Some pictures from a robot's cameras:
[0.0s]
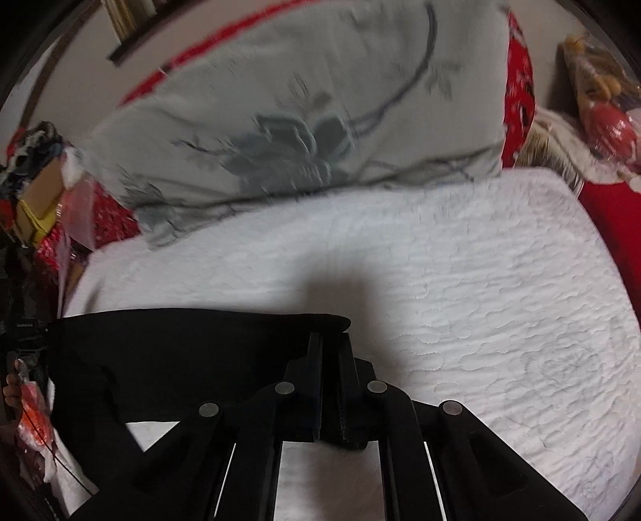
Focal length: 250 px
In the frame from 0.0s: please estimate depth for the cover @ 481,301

That's 18.5 cm.

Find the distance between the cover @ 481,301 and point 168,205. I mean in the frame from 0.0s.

Looks like 45.9 cm.

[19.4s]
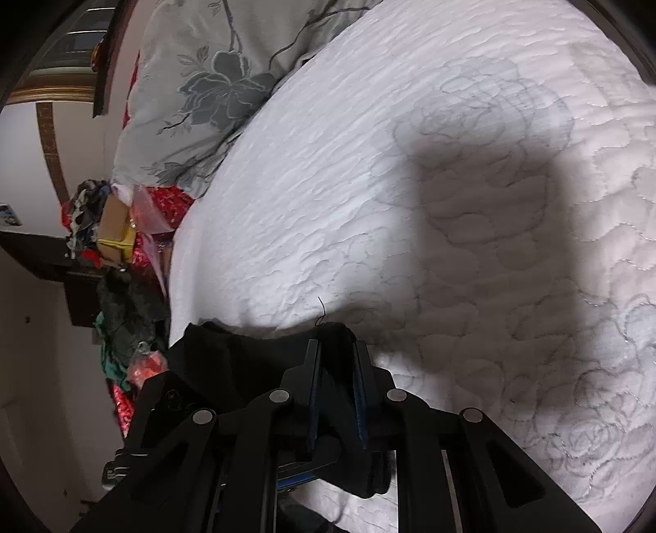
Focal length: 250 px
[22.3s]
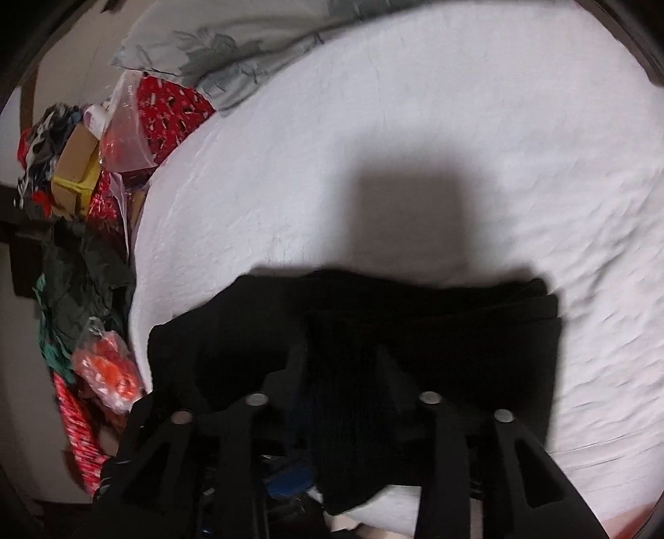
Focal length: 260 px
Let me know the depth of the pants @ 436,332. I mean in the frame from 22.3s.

Roughly 12.0 cm.

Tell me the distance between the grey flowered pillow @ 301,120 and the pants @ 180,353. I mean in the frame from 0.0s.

Best guess: 26.5 cm.

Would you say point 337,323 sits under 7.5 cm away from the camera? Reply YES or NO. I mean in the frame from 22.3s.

NO

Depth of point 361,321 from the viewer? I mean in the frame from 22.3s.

Somewhere near 14.1 cm.

